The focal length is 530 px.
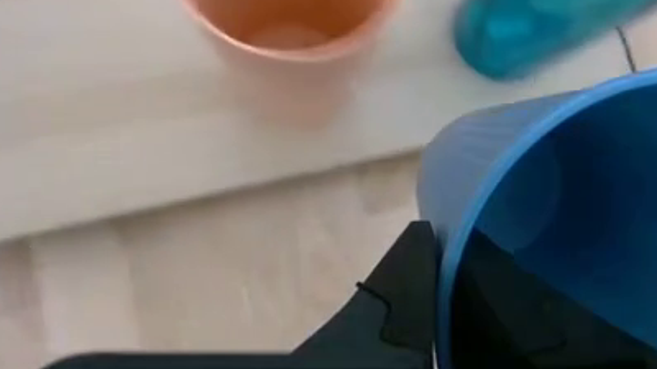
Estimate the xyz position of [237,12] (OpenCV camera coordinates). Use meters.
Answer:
(-0.041, -0.079, 0.244)

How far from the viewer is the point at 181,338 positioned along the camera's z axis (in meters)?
0.315

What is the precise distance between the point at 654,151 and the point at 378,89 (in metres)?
0.179

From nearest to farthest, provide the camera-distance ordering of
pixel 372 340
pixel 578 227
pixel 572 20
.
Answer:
pixel 372 340 → pixel 578 227 → pixel 572 20

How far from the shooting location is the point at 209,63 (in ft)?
0.957

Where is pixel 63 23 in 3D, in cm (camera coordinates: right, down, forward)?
(-13.9, -8.6, 29.0)

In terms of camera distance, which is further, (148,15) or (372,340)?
(148,15)

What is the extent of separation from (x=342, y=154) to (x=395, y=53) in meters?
0.067

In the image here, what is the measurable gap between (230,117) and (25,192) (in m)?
0.106

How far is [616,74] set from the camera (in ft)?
0.987

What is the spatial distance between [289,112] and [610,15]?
16.4 cm

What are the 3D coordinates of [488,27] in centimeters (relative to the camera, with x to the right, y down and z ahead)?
(8.0, -7.8, 25.3)

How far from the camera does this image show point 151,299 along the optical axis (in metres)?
0.317

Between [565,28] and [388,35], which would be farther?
[388,35]

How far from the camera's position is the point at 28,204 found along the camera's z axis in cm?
27.9

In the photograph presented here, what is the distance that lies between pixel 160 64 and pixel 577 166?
8.64 inches

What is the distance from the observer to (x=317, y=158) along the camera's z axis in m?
0.288

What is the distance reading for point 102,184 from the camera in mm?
281

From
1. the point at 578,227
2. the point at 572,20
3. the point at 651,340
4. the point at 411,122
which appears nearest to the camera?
the point at 651,340

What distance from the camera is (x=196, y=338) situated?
31.6 cm

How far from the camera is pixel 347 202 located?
0.329 metres

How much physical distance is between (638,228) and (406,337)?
4.38 inches

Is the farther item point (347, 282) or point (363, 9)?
point (347, 282)
